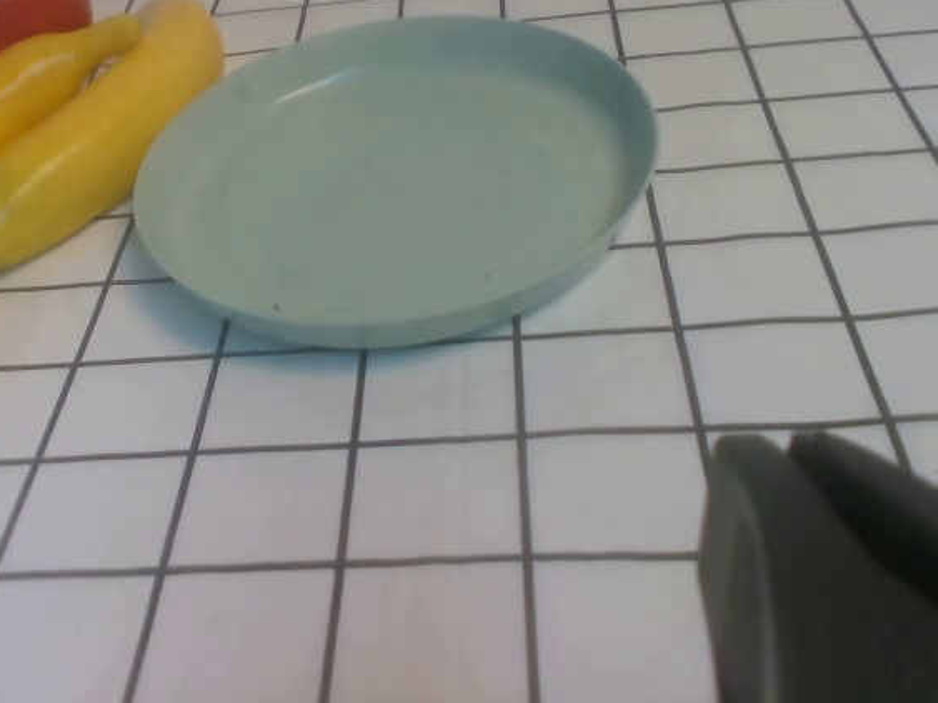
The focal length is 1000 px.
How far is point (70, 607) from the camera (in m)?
0.262
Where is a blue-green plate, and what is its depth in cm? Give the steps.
Pixel: (397, 170)
Opposite edges: (137, 227), (658, 140)
Apparent span = √((658 − 137)² + (227 − 140)²) = 528 px
Physical span ≈ 18.4 cm
Depth = focal length × physical span / apparent span = 1000 × 18.4 / 528 = 34.8 cm
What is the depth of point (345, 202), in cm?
36.9
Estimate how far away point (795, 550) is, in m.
0.084
